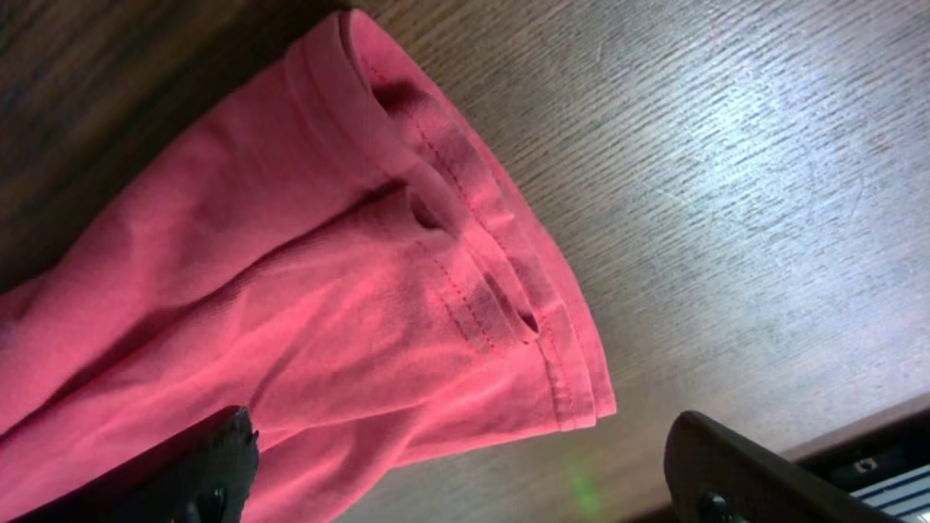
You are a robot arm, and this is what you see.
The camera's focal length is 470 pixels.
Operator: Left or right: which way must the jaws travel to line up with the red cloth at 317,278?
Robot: left
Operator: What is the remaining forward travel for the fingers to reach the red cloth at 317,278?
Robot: 0.047 m
